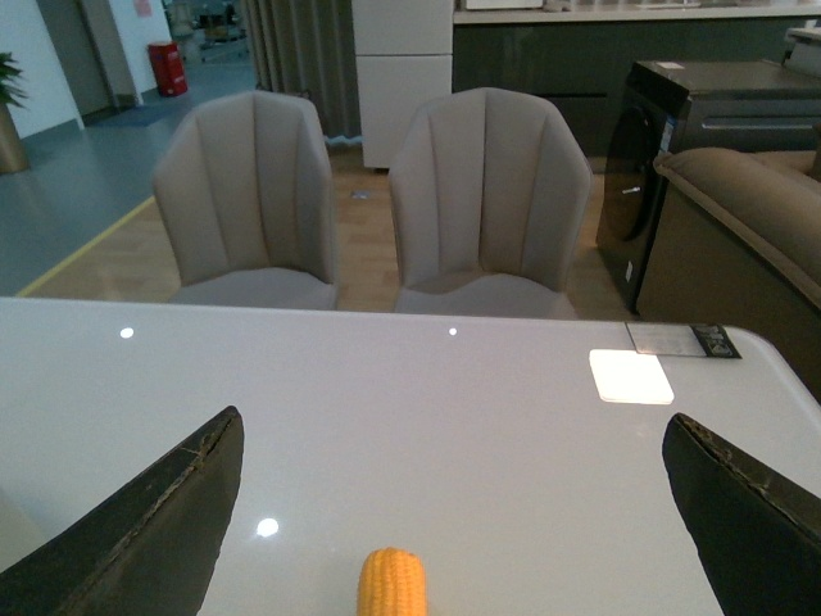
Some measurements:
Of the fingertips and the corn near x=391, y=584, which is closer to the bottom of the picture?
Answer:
the corn near x=391, y=584
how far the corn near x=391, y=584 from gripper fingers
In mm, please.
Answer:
308
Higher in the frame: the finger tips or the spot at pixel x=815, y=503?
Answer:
the finger tips
